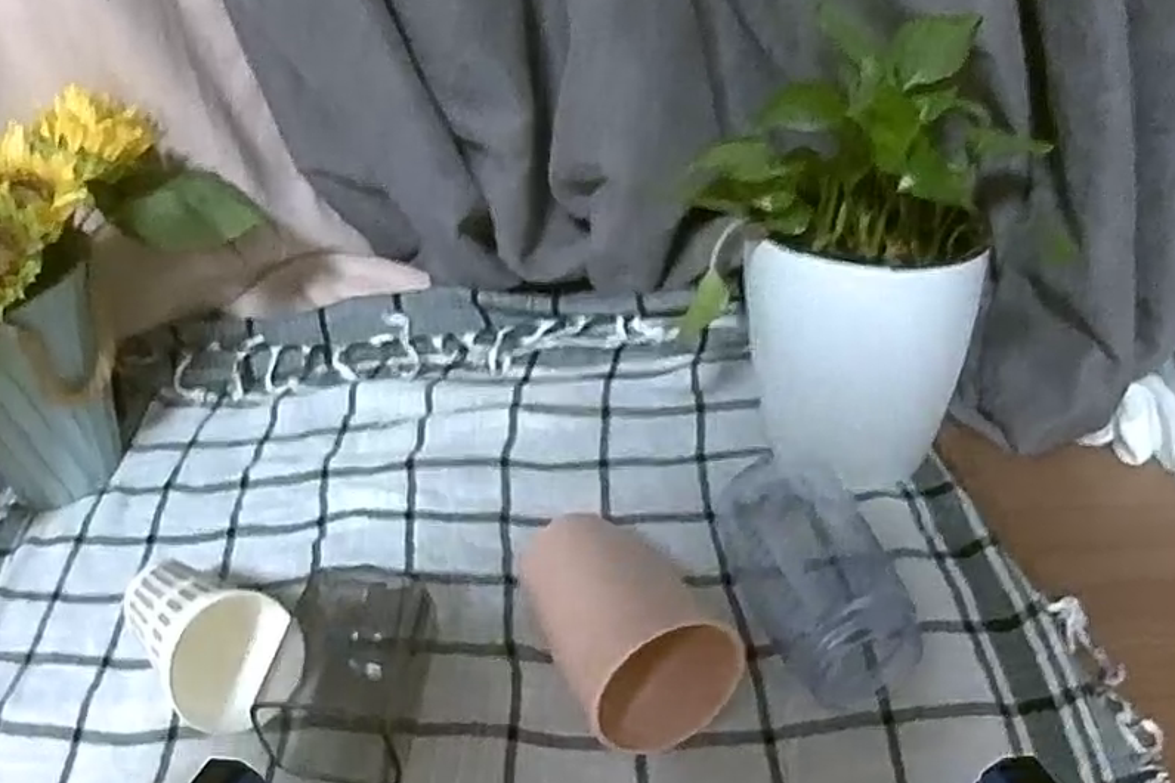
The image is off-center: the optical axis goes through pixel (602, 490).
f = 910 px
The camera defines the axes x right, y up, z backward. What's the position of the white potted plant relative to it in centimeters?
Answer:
(13.0, 7.7, -46.4)
